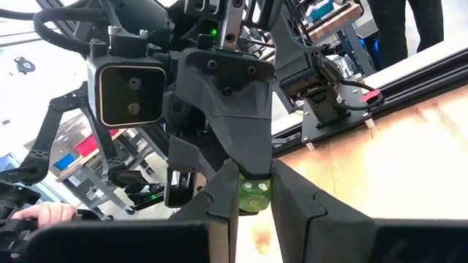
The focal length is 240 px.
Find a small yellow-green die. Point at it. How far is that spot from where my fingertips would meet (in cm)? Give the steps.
Where the fingertips would meet: pixel (255, 170), depth ≈ 10.9 cm
Small yellow-green die: pixel (254, 193), depth ≈ 9.7 cm
Ahead = object depth - fingertip depth = 9.7 - 10.9 = -1.2 cm
Right of the fingertips ≈ -0.2 cm
Down from the fingertips ≈ 0.7 cm
Distance = √(ahead² + right² + down²) = √((-1.2)² + (-0.2)² + 0.7²) = 1.4 cm
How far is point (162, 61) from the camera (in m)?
0.152
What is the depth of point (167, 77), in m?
0.155
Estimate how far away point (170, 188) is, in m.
0.172
